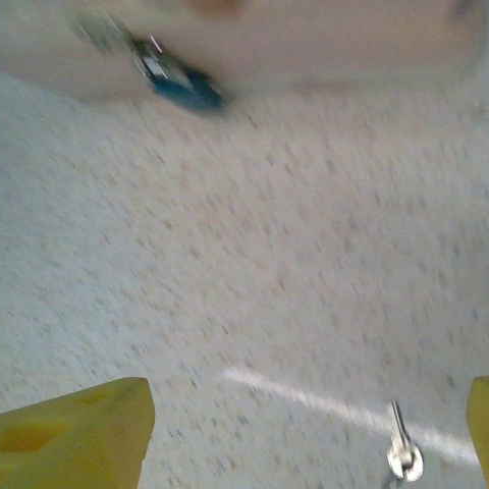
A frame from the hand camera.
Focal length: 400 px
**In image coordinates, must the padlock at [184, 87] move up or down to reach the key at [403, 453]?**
down

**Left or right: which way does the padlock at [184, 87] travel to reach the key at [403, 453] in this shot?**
right

